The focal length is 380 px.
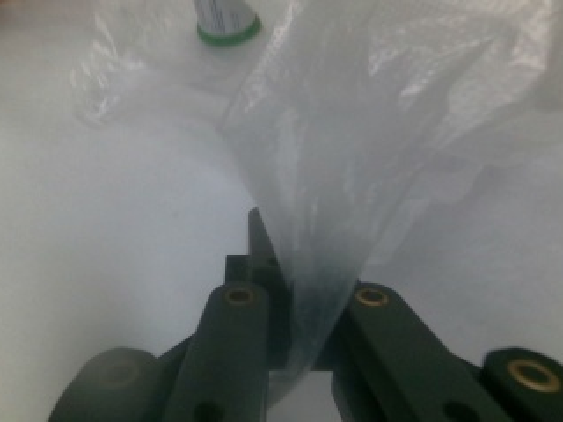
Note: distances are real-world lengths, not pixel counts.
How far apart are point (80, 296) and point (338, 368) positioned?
11.7 cm

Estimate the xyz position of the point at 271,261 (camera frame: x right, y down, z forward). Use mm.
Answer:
(-2, 11, 85)

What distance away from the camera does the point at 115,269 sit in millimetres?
152

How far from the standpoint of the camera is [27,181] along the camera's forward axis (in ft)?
0.585

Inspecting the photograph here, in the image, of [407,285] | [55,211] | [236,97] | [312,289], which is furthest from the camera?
[236,97]

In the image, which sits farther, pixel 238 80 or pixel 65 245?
pixel 238 80

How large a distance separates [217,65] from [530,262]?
17.4 cm

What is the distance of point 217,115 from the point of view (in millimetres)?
192

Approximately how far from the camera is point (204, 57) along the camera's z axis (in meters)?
0.217

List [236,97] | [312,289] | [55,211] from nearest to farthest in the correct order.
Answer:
1. [312,289]
2. [55,211]
3. [236,97]

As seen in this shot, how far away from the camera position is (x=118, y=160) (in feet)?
0.595

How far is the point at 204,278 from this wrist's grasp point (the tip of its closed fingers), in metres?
0.049

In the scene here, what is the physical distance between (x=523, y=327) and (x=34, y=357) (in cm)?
17.5

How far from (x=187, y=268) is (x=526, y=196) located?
13.9 centimetres

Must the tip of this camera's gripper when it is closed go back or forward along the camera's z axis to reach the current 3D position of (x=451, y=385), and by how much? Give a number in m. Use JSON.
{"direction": "back", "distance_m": 0.061}

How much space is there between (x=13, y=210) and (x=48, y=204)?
0.059 ft

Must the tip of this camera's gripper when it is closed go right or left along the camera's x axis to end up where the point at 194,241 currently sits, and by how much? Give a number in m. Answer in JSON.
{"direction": "left", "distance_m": 0.035}

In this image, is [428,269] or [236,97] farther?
[236,97]

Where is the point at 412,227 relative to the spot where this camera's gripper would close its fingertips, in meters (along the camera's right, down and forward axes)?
(0.051, -0.002, 0.038)

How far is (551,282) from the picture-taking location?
14.5cm

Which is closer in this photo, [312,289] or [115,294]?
[312,289]

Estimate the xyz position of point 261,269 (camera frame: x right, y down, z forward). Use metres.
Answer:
(-0.004, 0.013, 0.082)

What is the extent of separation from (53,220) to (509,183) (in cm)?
19.7

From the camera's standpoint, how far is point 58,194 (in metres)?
0.173

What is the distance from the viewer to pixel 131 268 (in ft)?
0.497

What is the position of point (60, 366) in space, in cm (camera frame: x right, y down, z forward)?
(-8.1, 5.8, 13.3)

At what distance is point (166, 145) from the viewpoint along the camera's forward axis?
0.604ft
